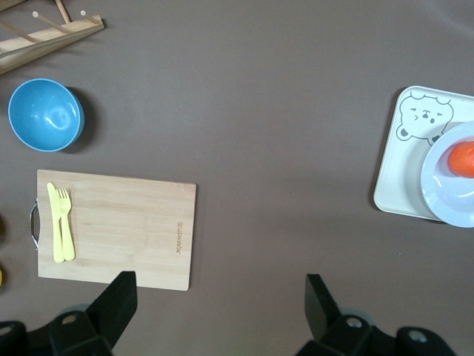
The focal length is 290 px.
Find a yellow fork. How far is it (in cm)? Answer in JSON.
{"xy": [64, 200], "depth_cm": 59.9}
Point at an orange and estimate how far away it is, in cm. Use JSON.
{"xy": [461, 156], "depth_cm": 56.7}
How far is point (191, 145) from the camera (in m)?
0.602
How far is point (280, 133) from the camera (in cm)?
60.1
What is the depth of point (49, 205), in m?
0.603
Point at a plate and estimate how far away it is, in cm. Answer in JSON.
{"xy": [448, 192], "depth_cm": 61.8}
